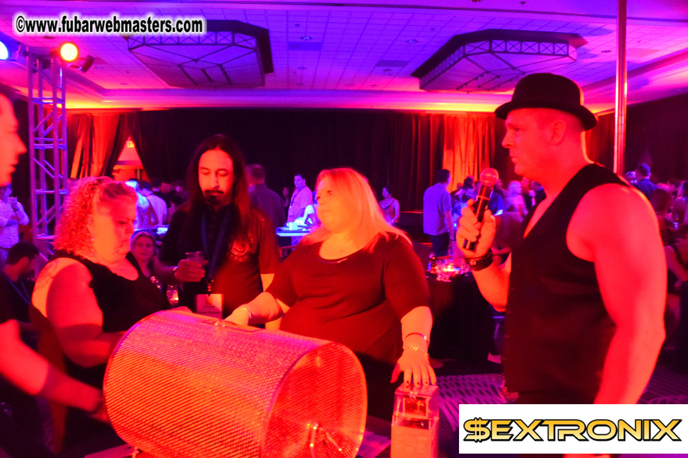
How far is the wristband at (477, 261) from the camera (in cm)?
156.0
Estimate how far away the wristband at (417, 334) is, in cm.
157.0
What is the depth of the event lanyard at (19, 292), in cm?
315.0
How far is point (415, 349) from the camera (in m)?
1.543
